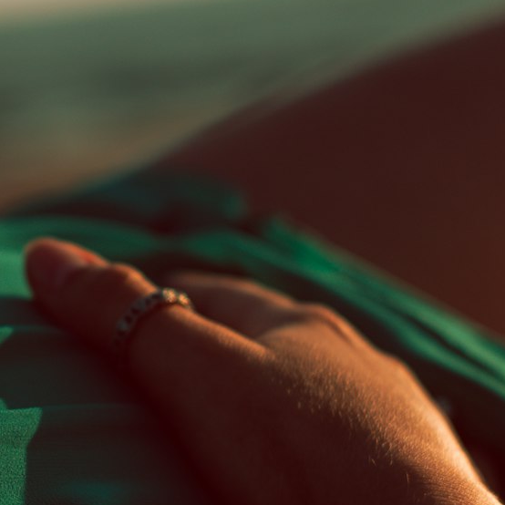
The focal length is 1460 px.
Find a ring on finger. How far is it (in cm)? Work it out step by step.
Location: (146, 311)
Edge pixels: (112, 344), (178, 291)
Size in the image = √((178 − 112)² + (344 − 291)²) = 85 px
True size ≈ 2.1 cm
Depth = focal length × true size ÷ size in the image = 1460 × 2.1 ÷ 85 = 36.1 cm
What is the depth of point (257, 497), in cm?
32.0
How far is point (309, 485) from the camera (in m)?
0.314
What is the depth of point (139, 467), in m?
0.324
